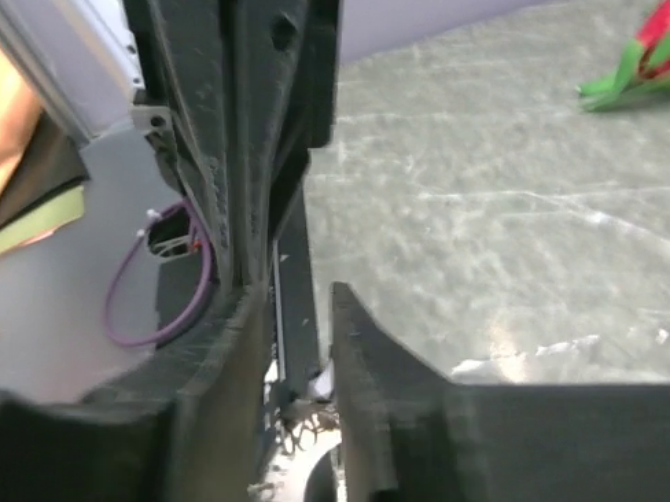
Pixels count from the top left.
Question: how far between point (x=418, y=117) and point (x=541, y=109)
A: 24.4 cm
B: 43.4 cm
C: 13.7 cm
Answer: C

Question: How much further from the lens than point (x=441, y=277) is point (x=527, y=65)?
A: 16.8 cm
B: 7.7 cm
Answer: A

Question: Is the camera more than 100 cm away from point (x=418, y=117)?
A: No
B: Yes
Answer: A

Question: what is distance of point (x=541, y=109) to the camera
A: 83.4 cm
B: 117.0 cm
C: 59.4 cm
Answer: C

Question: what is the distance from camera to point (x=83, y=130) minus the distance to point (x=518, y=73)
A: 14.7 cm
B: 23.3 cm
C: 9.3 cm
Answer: A

